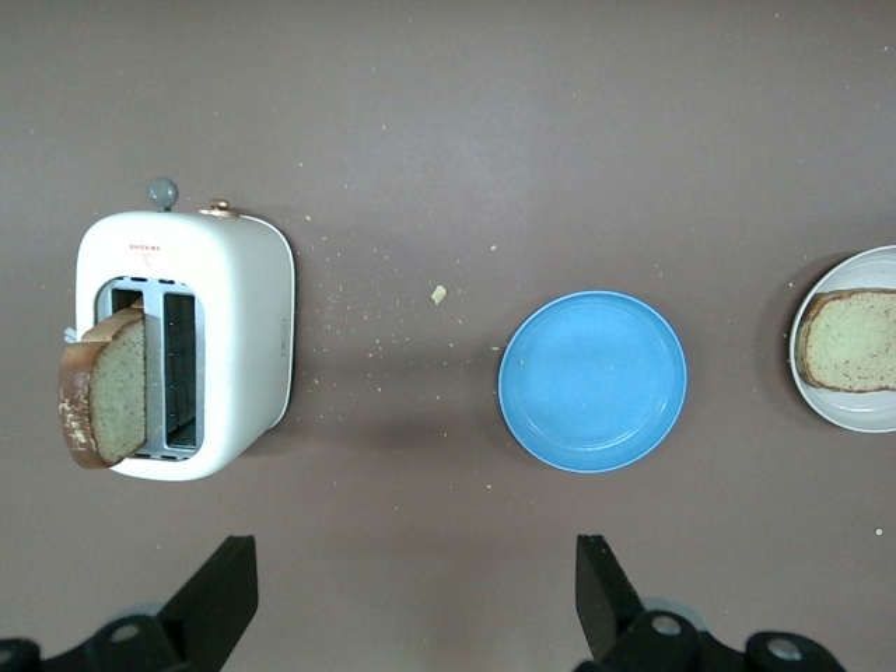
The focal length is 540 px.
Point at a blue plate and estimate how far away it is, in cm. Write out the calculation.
Pixel: (592, 378)
Opposite edges: (499, 382), (685, 382)
Size in pixels = 685 - 499 = 186 px
Physical size: about 19.7 cm
Distance = focal length * physical size / size in pixels = 540 * 19.7 / 186 = 57.2 cm
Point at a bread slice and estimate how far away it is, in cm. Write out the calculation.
Pixel: (104, 367)
Opposite edges: (102, 322), (102, 466)
Size in pixels = 466 - 322 = 144 px
Physical size: about 10.4 cm
Distance = focal length * physical size / size in pixels = 540 * 10.4 / 144 = 39.0 cm
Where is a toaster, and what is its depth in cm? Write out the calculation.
Pixel: (210, 272)
Opposite edges: (181, 479), (187, 213)
Size in pixels = sqrt((187 - 181)^2 + (479 - 213)^2) = 266 px
Physical size: about 21.7 cm
Distance = focal length * physical size / size in pixels = 540 * 21.7 / 266 = 44.1 cm
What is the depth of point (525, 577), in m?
0.640
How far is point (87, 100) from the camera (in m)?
0.549
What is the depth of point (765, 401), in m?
0.595
